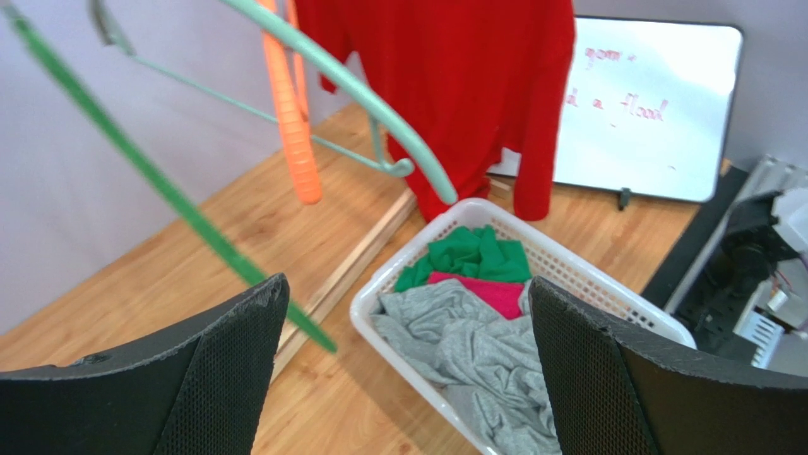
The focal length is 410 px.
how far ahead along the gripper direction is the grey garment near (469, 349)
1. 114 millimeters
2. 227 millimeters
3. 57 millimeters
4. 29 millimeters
1. 114 millimeters
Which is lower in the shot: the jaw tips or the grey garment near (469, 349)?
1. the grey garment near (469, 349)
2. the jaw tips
1. the grey garment near (469, 349)
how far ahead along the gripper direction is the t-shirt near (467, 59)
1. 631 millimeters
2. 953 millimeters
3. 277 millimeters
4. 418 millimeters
4. 418 millimeters
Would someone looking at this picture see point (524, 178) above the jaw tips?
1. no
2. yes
2. yes
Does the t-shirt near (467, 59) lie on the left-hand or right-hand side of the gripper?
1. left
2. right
2. right
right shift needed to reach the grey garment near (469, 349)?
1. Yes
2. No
1. Yes
